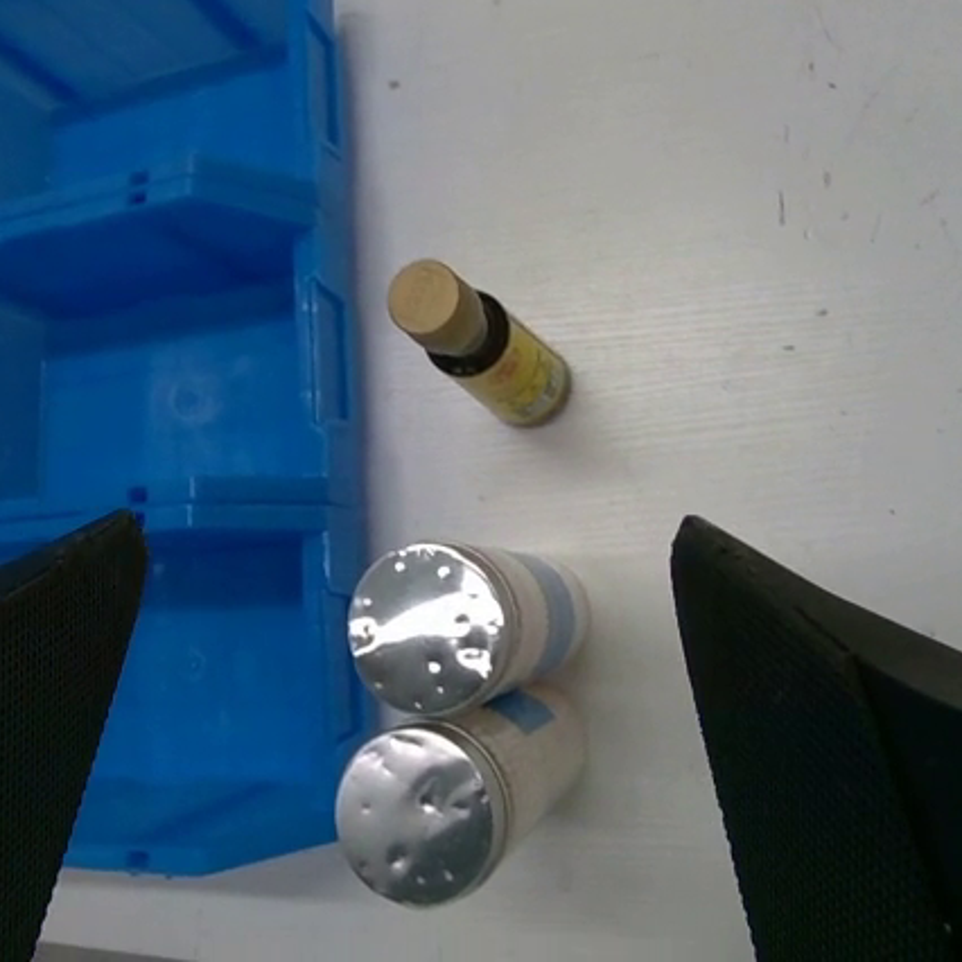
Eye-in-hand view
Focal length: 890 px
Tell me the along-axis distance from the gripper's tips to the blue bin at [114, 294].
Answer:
Looks like 0.308 metres.
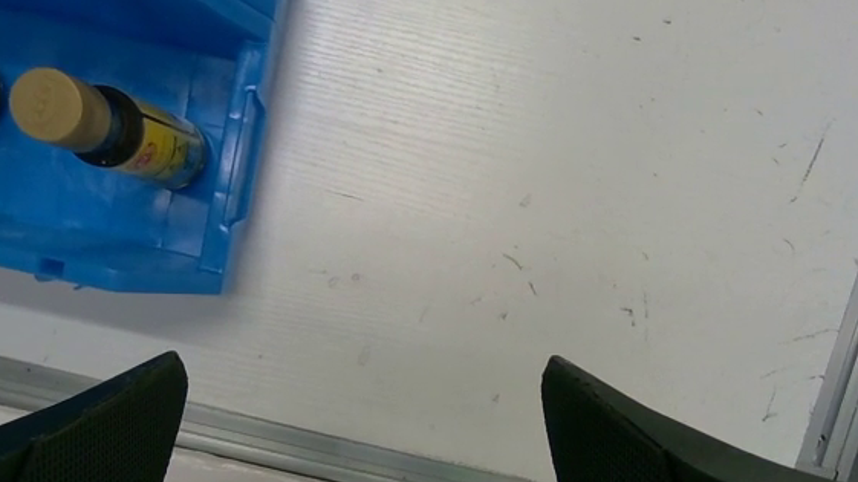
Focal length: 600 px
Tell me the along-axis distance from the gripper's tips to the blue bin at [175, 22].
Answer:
Looks like 0.230 metres.
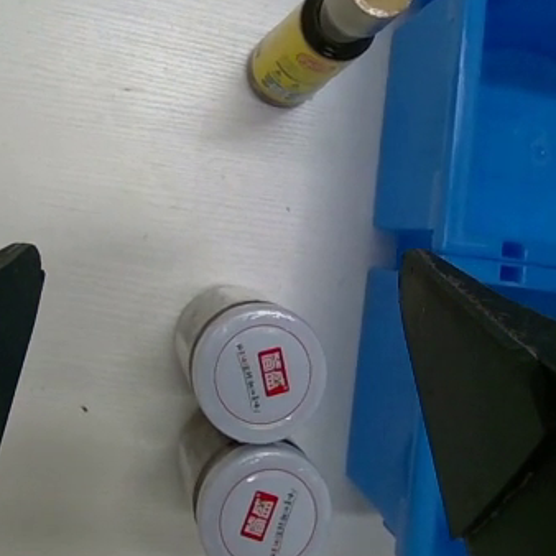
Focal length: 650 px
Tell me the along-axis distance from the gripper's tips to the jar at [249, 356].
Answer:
Looks like 0.042 metres.
